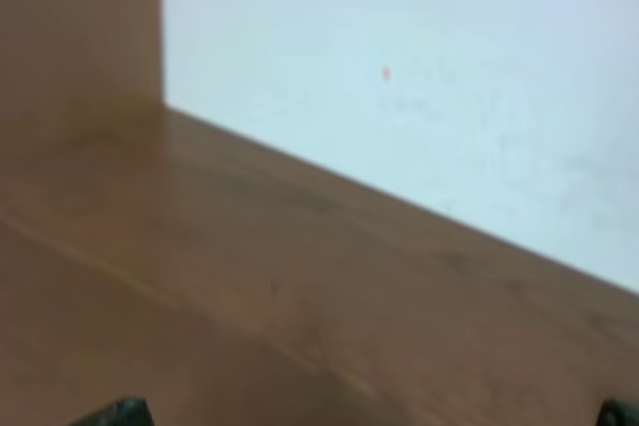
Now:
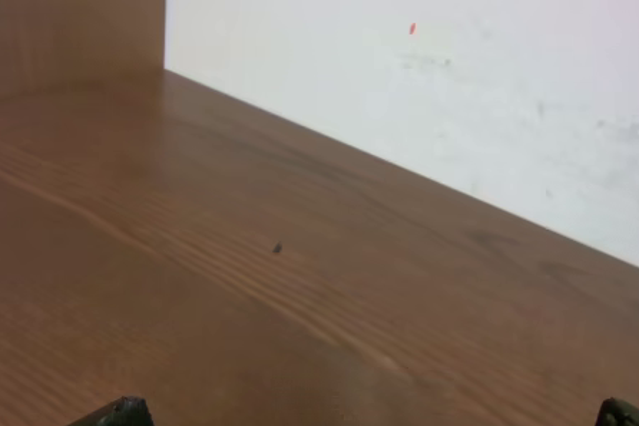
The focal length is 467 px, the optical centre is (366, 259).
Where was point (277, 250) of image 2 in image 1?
[275, 286]
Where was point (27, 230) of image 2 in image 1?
[72, 288]
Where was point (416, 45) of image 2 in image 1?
[391, 88]
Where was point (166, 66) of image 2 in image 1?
[167, 104]
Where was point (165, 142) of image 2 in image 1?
[174, 187]
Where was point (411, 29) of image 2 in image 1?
[385, 73]
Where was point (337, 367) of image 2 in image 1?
[323, 393]
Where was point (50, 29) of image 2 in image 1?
[69, 91]
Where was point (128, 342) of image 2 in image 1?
[160, 382]
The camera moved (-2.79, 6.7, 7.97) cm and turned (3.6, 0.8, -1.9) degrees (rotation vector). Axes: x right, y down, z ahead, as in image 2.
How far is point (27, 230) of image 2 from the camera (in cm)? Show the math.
Match in image 1: (72, 288)
Lens distortion: small
Corrected for the turn = (72, 288) rotated by (-3.6, -0.8, 1.9) degrees = (60, 308)
Parallax in y = 308 - 230 = 78 px
Pixels from centre = 308 - 259 = 49 px
Depth = (focal length · move down - pixels from centre · move ahead) / parallax = (467 · 6.7 - 49 · 7.97) / 78 = (3128.9 - 390.53) / 78 = 2738.37 / 78 = 35.1 cm
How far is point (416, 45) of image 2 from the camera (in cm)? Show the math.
Match in image 1: (391, 88)
Lens distortion: small
Corrected for the turn = (391, 88) rotated by (-3.6, -0.8, 1.9) degrees = (389, 121)
Parallax in y = 121 - 45 = 76 px
Pixels from centre = 121 - 259 = -138 px
Depth = (focal length · move down - pixels from centre · move ahead) / parallax = (467 · 6.7 - (-138) · 7.97) / 76 = (3128.9 - (-1099.86)) / 76 = 4228.76 / 76 = 55.6 cm
